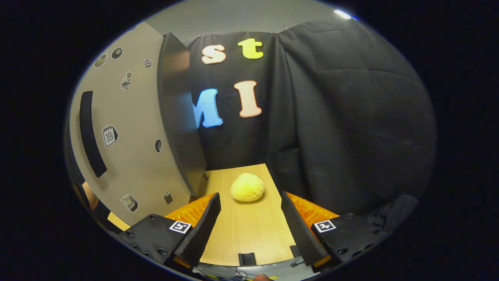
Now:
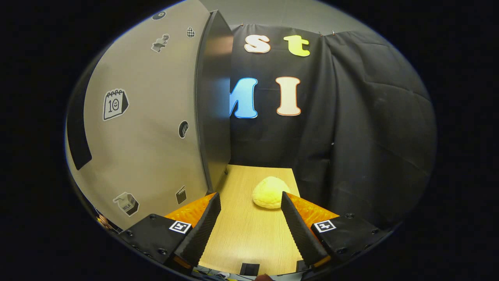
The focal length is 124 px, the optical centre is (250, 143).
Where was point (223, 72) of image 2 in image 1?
[184, 88]
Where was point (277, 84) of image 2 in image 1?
[236, 90]
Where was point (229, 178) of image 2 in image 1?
[210, 182]
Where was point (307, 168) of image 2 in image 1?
[280, 161]
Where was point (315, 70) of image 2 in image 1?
[270, 69]
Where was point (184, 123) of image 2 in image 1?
[158, 141]
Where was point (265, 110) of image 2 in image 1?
[229, 115]
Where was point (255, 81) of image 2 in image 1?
[215, 91]
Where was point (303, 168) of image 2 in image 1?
[276, 161]
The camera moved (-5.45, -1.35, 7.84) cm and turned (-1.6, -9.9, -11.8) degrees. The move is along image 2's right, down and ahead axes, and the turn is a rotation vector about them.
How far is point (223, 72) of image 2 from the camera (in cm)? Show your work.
Match in image 1: (184, 88)
Lens distortion: too large to triangulate
Depth ≈ 47.3 cm
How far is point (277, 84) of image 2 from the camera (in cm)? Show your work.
Match in image 1: (236, 90)
Lens distortion: too large to triangulate
Depth ≈ 75.6 cm
